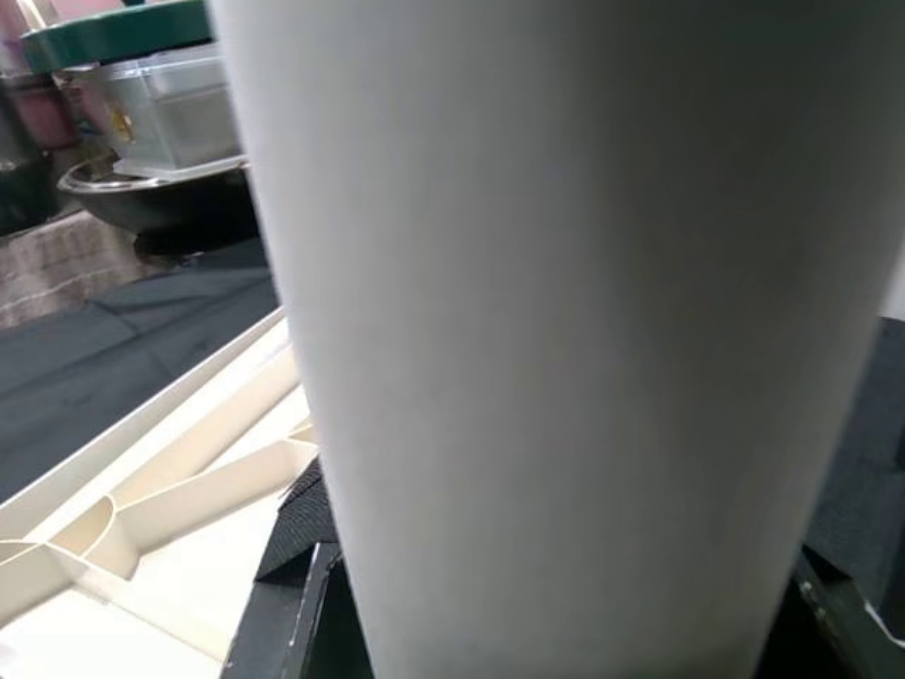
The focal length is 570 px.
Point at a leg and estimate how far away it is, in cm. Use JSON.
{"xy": [567, 326], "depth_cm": 4.2}
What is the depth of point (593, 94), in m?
0.04
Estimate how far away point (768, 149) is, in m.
0.04
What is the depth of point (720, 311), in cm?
4.2
